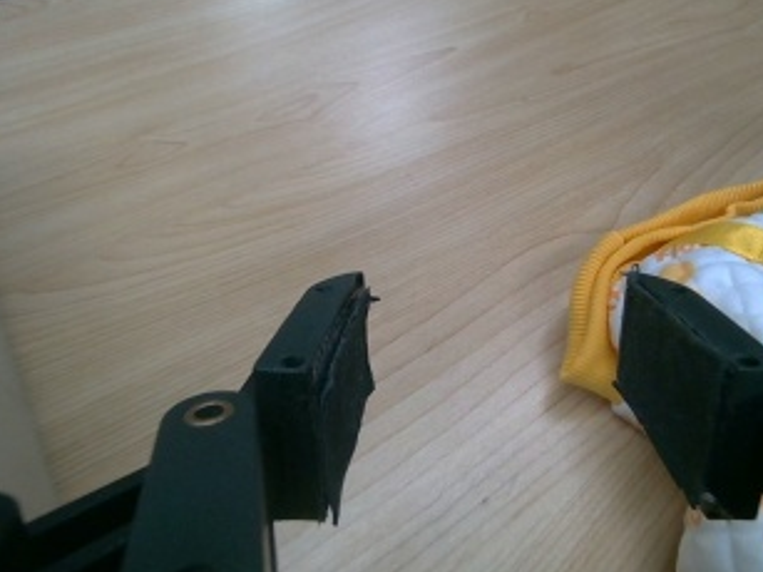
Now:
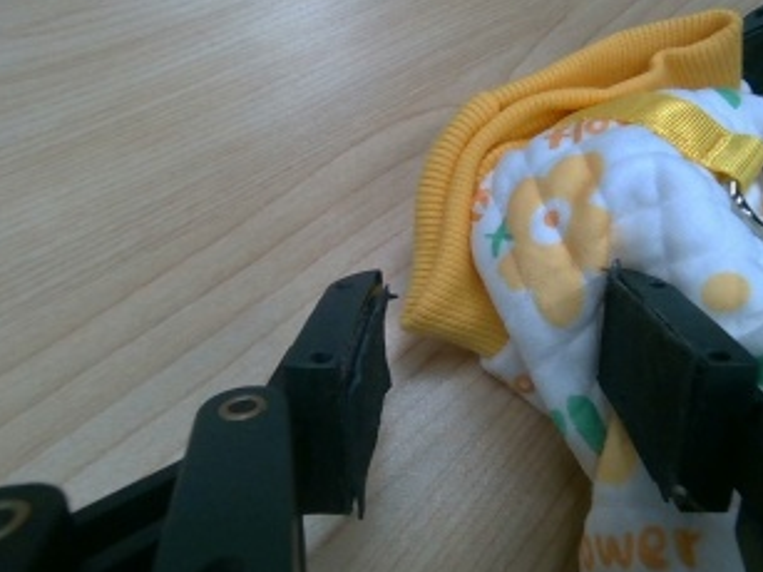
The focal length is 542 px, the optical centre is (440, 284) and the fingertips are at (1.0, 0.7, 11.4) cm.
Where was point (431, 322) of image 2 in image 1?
[582, 377]
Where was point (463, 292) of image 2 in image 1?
[602, 357]
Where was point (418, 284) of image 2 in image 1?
[573, 352]
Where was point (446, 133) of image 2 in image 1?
[591, 257]
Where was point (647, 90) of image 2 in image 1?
[719, 223]
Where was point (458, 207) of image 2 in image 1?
[599, 303]
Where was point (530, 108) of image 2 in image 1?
[644, 241]
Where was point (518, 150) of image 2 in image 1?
[636, 265]
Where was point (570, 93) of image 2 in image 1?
[669, 230]
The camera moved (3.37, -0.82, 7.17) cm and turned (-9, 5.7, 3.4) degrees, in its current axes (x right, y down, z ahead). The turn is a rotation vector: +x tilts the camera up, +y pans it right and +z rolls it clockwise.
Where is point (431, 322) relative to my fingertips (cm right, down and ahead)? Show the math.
Same point in image 1: (582, 377)
Lens distortion: small
Corrected for the turn = (582, 377) rotated by (9, -5.7, -3.4) degrees = (527, 283)
Parallax in x = 527 − 431 = 96 px
Pixels from centre = 527 − 440 = 87 px
Depth = (focal length × move right − pixels from centre × move ahead) / parallax = (542 × 3.37 − 87 × 7.17) / 96 = (1826.54 − 623.79) / 96 = 1202.75 / 96 = 12.5 cm
Right of the camera = (x − centre x) × depth / focal length = (431 − 440) × 12.5 / 542 = -0.2 cm
Down from the camera = (y − centre y) × depth / focal length = (322 − 284) × 12.5 / 542 = 0.9 cm
From the fingertips = (right, down, depth) − fingertips = (-0.2, 0.9, 12.5) − (1.0, 0.7, 11.4) = (-1.2, 0.2, 1.1) cm
Between the fingers? maybe
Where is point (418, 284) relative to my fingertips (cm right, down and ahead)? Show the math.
Same point in image 1: (573, 352)
Lens distortion: small
Corrected for the turn = (573, 352) rotated by (9, -5.7, -3.4) degrees = (517, 260)
Parallax in x = 517 − 418 = 99 px
Pixels from centre = 517 − 440 = 77 px
Depth = (focal length × move right − pixels from centre × move ahead) / parallax = (542 × 3.37 − 77 × 7.17) / 99 = (1826.54 − 552.09) / 99 = 1274.45 / 99 = 12.9 cm
Right of the camera = (x − centre x) × depth / focal length = (418 − 440) × 12.9 / 542 = -0.5 cm
Down from the camera = (y − centre y) × depth / focal length = (284 − 284) × 12.9 / 542 = 0.0 cm
From the fingertips = (right, down, depth) − fingertips = (-0.5, 0.0, 12.9) − (1.0, 0.7, 11.4) = (-1.5, -0.7, 1.5) cm
Between the fingers? no
